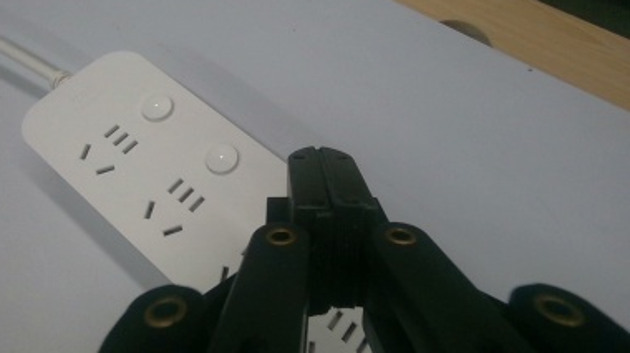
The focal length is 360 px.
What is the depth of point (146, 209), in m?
0.15
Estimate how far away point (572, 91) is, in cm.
22.5
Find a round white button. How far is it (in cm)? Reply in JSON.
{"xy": [222, 156], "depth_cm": 15.9}
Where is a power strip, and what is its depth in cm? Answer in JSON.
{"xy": [168, 168], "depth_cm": 15.7}
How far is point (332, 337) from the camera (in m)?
0.12
